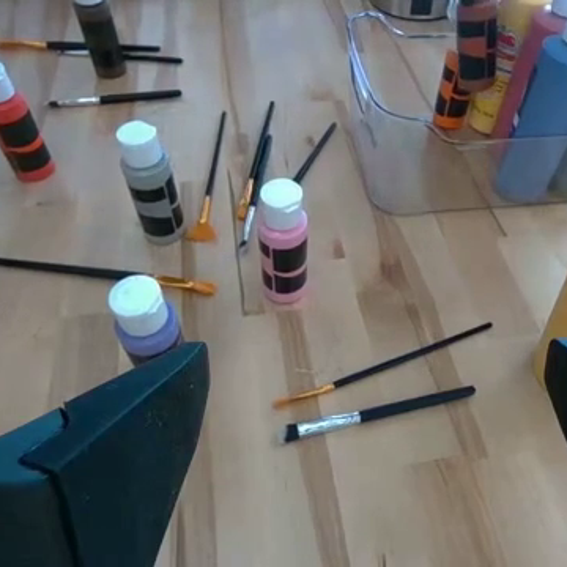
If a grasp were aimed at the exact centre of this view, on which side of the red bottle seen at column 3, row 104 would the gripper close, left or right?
right
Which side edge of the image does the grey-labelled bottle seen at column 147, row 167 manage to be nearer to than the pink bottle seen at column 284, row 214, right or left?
left
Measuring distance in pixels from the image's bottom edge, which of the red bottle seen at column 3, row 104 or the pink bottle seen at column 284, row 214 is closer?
the pink bottle
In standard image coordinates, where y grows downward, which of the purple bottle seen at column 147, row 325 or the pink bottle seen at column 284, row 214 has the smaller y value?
the pink bottle
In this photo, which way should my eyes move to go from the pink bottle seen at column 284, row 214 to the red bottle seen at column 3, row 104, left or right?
left
